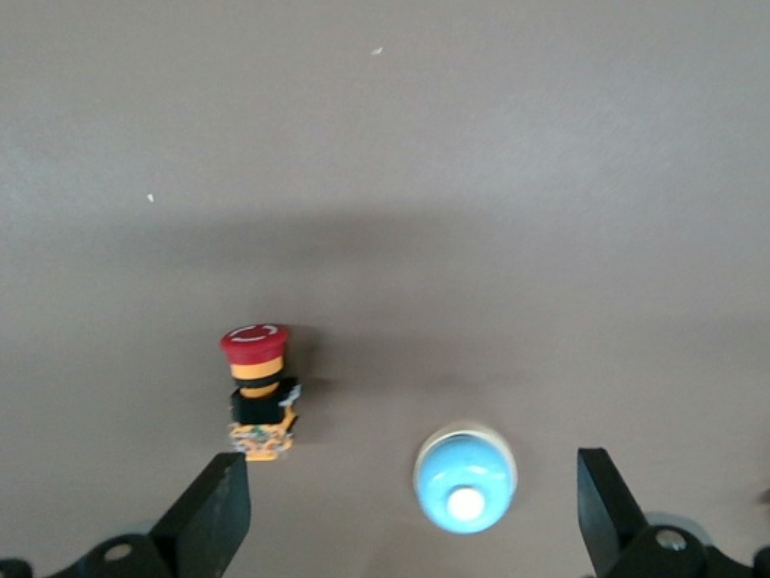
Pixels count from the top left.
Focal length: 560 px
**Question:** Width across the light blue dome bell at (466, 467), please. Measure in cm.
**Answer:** 6.2cm

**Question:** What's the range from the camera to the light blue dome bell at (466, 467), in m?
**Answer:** 0.334m

